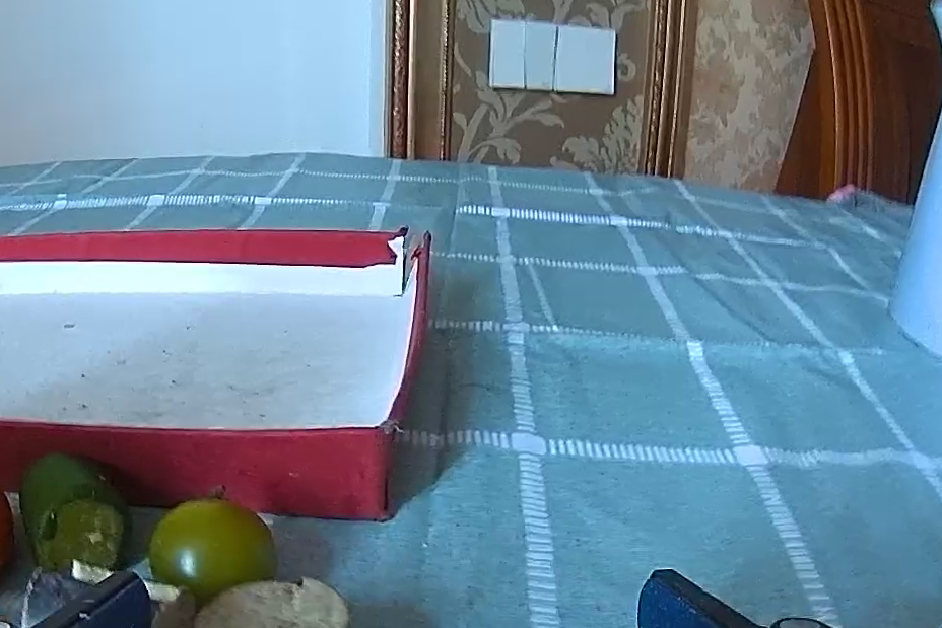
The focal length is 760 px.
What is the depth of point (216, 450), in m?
0.226
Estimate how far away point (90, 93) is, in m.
0.882
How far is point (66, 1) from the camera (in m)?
0.816
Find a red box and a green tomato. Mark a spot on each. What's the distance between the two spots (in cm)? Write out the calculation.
Red box: pixel (253, 365), depth ≈ 33.0 cm
Green tomato: pixel (208, 548), depth ≈ 19.0 cm
Gap in the image plane ≈ 5.5 cm
Depth gap = 33.0 − 19.0 = 14.0 cm
Distance = √(gap in the image plane² + depth gap²) = √(5.5² + 14.0²) = 15.0 cm
